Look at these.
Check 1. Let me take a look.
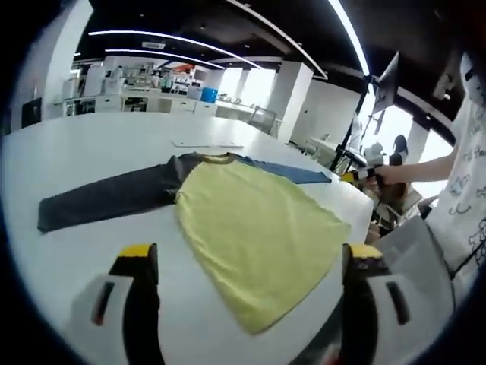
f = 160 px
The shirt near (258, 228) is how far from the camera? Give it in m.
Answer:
about 0.282 m
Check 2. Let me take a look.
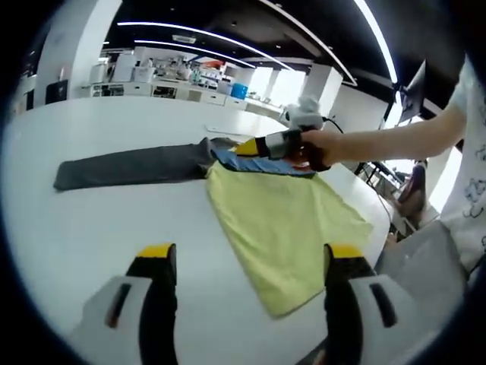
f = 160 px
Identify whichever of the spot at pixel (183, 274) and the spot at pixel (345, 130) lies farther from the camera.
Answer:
the spot at pixel (345, 130)
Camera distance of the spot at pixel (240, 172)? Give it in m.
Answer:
about 0.348 m
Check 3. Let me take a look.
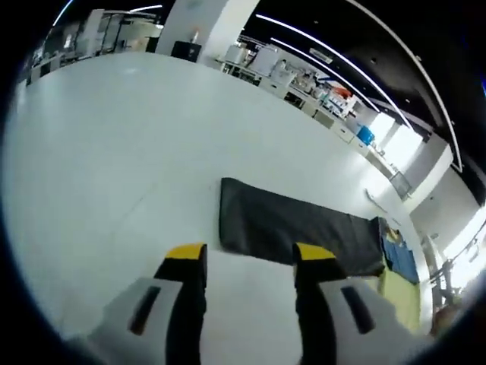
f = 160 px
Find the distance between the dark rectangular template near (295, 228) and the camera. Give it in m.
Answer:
about 0.190 m
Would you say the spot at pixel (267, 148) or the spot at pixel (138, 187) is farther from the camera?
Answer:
the spot at pixel (267, 148)
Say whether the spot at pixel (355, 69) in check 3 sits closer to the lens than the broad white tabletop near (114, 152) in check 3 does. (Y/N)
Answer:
N
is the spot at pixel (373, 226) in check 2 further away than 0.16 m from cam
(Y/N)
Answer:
Y
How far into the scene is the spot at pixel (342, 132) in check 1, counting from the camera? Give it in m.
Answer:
about 4.140 m
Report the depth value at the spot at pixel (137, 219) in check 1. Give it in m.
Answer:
about 0.206 m
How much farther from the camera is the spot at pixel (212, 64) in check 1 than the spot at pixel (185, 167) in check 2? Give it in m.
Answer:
5.282 m
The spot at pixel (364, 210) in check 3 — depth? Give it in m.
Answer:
about 0.322 m
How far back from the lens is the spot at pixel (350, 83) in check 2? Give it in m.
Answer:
about 3.708 m
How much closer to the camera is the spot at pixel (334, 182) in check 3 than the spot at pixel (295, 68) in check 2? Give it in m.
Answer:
4.496 m
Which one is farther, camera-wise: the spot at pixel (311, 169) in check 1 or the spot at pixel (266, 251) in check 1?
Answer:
the spot at pixel (311, 169) in check 1
